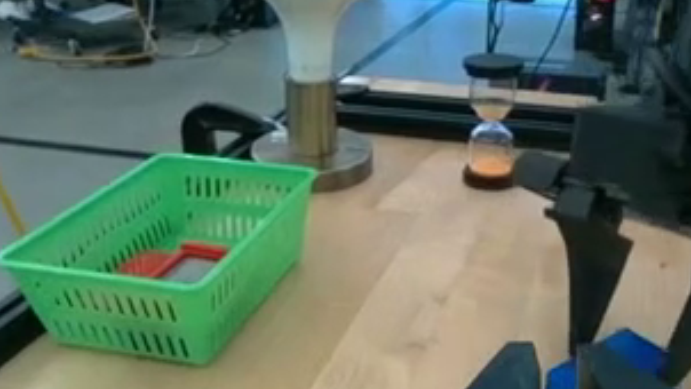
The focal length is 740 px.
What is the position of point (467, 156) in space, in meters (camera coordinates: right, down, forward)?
(0.106, -0.032, 0.630)

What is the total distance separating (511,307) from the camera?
41.5 cm

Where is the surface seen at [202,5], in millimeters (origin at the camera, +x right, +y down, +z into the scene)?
(-789, -1074, 4531)

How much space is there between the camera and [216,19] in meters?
4.480

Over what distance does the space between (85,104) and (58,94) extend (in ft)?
0.757

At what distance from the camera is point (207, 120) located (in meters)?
0.668

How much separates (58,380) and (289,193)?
0.493 ft

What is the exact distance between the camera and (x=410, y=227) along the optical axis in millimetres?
514

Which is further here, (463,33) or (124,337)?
(463,33)

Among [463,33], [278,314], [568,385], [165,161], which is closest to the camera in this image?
[568,385]

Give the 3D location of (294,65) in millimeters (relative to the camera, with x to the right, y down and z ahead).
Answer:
(-35, -96, 575)

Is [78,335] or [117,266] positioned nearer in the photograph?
[78,335]

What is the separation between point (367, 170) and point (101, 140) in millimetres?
2654

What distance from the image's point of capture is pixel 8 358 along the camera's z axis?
40.6 cm

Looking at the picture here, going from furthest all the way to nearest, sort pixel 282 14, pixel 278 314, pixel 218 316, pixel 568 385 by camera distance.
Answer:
pixel 282 14, pixel 278 314, pixel 218 316, pixel 568 385

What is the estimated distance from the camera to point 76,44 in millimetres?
4174

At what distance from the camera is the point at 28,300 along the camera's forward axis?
397mm

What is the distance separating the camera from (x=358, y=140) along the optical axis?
0.630 metres

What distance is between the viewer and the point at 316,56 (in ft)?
1.859

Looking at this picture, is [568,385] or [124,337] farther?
[124,337]

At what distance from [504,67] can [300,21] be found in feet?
0.491

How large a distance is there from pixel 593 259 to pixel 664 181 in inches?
2.93

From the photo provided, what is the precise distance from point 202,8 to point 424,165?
4146mm
